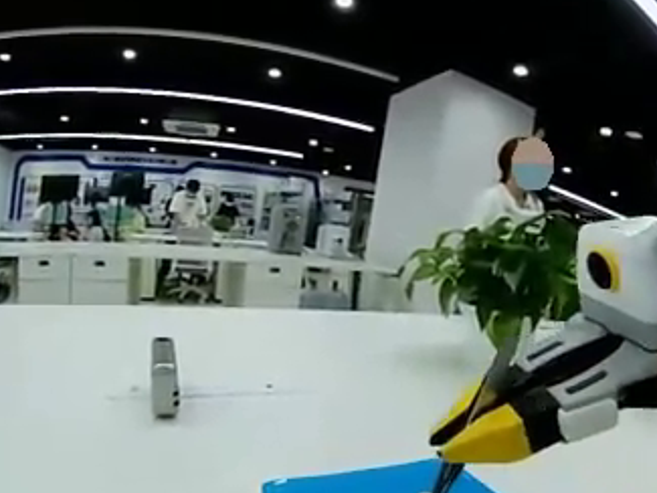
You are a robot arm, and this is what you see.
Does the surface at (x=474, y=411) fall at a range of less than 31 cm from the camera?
yes
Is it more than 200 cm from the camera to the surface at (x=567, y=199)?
yes
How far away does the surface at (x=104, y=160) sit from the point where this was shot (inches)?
Estimated at 202.7 in.
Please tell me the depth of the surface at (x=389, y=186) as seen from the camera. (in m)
Roughly 3.649 m.
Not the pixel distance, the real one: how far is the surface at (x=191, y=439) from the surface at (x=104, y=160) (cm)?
It's about 574.2 cm.
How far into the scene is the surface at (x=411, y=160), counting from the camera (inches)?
Depth: 133.4 in.
